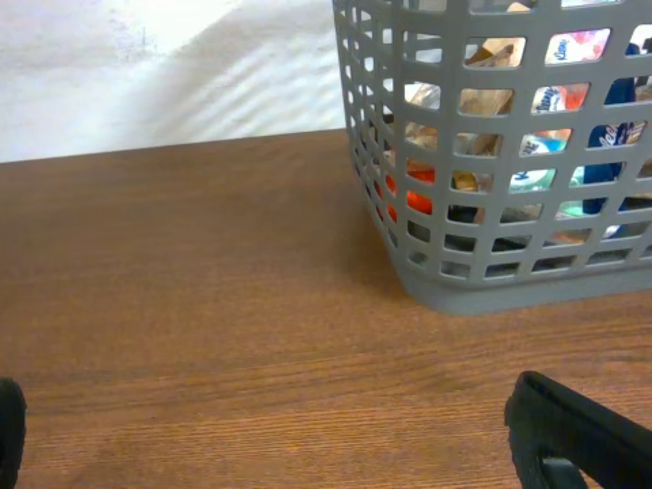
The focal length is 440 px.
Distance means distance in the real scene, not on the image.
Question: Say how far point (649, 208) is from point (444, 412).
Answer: Point (649, 208) and point (444, 412) are 6.7 in apart.

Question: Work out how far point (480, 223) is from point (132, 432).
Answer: The actual distance between point (480, 223) and point (132, 432) is close to 9.6 in.

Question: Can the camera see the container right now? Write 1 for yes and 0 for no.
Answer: 1

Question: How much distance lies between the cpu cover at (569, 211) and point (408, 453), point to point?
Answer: I can't spot any cpu cover.

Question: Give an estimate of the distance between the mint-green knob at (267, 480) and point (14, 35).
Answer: I don't see a mint-green knob.

